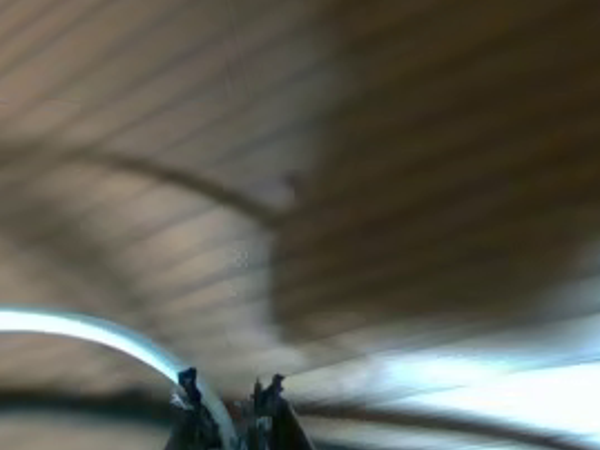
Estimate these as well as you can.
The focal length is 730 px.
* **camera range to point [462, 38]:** 0.086 metres
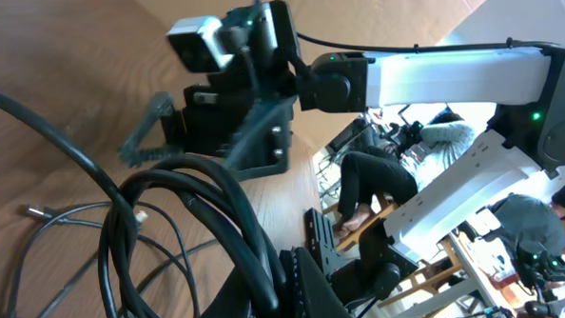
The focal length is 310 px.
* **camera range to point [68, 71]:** 0.446 metres
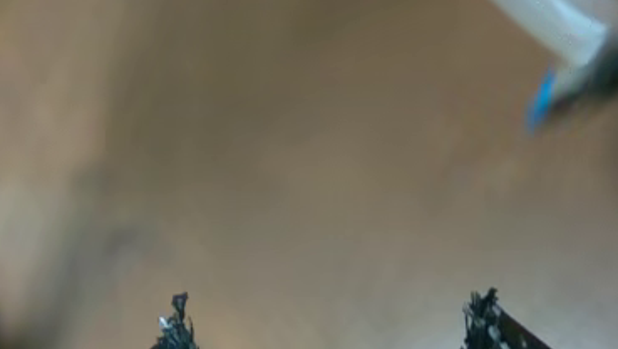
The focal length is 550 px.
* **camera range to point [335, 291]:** 0.215 metres
